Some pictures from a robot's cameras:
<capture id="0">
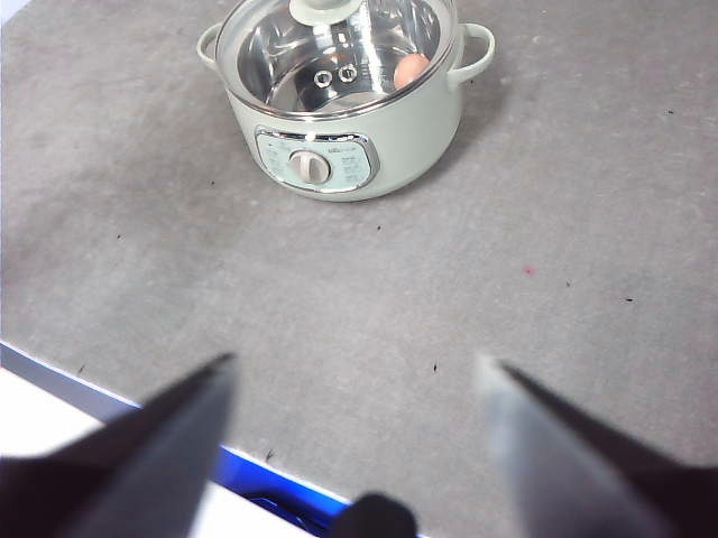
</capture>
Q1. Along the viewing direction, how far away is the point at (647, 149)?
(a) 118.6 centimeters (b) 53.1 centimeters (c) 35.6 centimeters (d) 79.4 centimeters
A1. (b) 53.1 centimeters

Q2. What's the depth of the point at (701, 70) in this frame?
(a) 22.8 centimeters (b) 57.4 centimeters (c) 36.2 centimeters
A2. (b) 57.4 centimeters

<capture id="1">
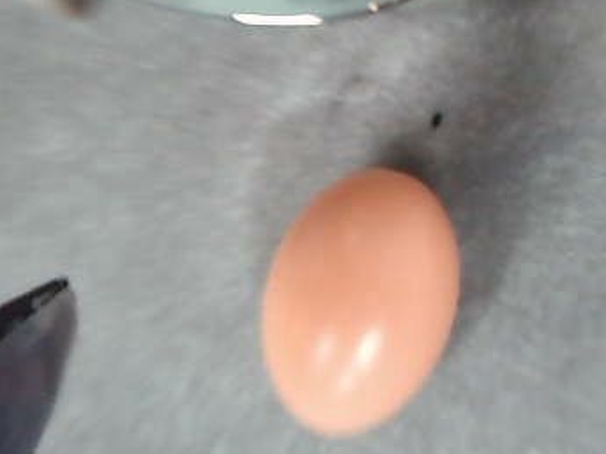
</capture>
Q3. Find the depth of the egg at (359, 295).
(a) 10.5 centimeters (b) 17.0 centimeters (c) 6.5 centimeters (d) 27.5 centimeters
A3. (b) 17.0 centimeters

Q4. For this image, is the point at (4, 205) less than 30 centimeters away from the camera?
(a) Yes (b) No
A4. (a) Yes

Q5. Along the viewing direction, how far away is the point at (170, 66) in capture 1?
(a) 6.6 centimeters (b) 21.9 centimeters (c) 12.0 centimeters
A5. (b) 21.9 centimeters

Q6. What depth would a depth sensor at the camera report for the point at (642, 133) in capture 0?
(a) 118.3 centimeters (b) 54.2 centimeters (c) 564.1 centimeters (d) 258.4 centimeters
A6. (b) 54.2 centimeters

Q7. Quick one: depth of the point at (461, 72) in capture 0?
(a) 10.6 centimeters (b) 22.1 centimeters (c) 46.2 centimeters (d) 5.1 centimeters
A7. (c) 46.2 centimeters

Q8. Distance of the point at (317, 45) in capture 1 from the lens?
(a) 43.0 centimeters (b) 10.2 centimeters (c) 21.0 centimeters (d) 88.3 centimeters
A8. (c) 21.0 centimeters

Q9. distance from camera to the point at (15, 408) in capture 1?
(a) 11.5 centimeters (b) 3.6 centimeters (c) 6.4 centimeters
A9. (a) 11.5 centimeters

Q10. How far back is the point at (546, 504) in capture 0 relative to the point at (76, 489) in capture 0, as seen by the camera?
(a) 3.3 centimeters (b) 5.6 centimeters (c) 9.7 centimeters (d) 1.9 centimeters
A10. (a) 3.3 centimeters

